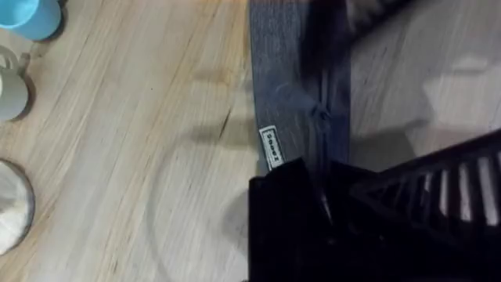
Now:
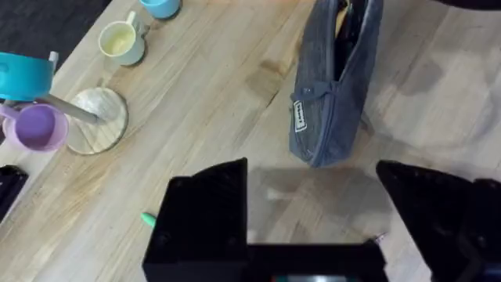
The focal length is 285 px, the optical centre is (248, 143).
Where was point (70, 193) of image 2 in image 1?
out of view
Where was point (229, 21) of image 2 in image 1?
[139, 23]
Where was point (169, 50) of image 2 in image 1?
[65, 83]
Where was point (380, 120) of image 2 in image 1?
[376, 121]
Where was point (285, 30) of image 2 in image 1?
[219, 20]
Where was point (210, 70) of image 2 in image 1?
[130, 100]
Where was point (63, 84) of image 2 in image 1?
out of view
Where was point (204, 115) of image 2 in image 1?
[137, 167]
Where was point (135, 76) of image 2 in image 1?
[28, 131]
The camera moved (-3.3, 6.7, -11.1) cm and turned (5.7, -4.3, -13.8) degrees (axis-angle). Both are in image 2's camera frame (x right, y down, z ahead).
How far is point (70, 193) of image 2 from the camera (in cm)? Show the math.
Same point in image 1: out of view, so can't triangulate
Depth by eye ≈ 40.1 cm
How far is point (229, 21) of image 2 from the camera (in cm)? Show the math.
Same point in image 1: (139, 23)
Lens distortion: small
Corrected for the turn = (139, 23) rotated by (-5.7, 4.3, 13.8) degrees = (193, 39)
Shift in x = 193 - 229 = -36 px
Pixels from centre = 193 - 248 = -55 px
Depth = (focal length × move right - pixels from centre × move ahead) / shift = (285 × (-3.3) - (-55) × (-11.1)) / (-36) = (-940.5 - 610.5) / (-36) = -1551 / (-36) = 43.1 cm
